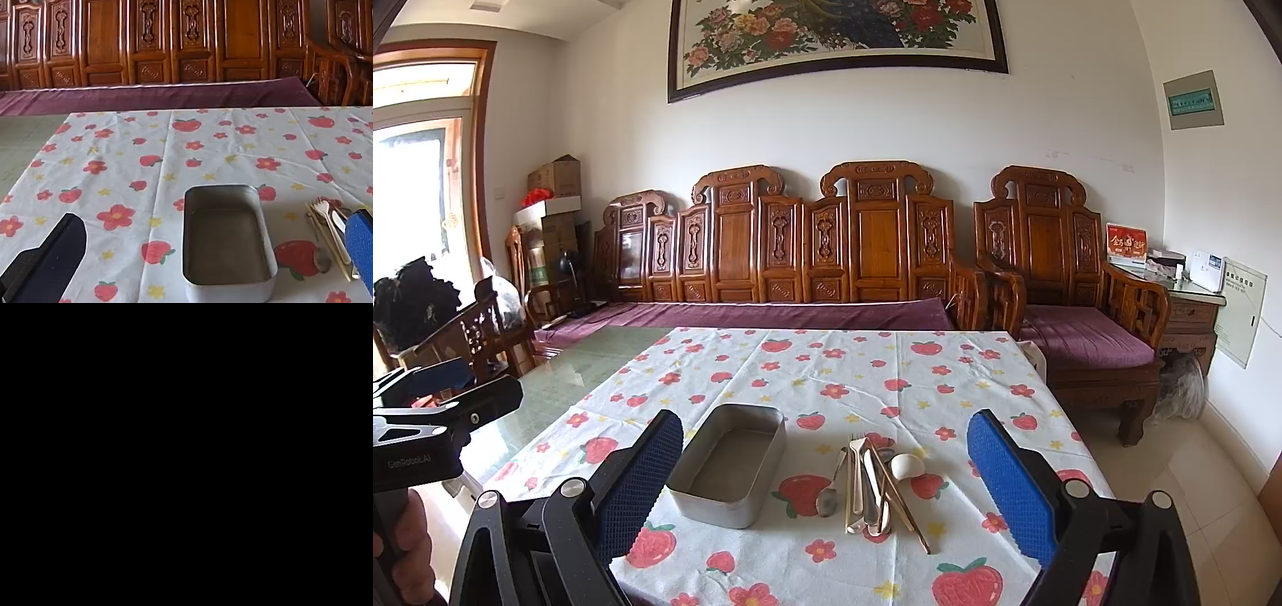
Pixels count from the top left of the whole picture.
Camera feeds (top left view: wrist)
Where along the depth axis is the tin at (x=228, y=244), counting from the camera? Approximately 19.4 inches
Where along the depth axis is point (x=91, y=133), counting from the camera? Approximately 33.7 inches
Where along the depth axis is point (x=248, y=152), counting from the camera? Approximately 29.0 inches
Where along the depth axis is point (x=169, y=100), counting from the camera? Approximately 53.2 inches
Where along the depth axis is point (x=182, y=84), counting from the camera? Approximately 60.0 inches
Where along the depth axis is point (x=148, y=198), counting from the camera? Approximately 24.0 inches
